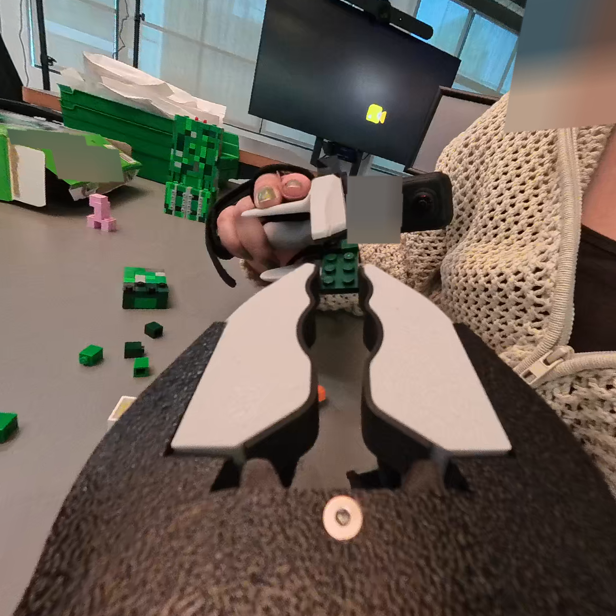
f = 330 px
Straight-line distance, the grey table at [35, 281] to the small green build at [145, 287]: 9 cm.
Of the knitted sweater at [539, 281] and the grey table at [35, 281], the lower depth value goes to the knitted sweater.
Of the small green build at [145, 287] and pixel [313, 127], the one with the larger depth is pixel [313, 127].
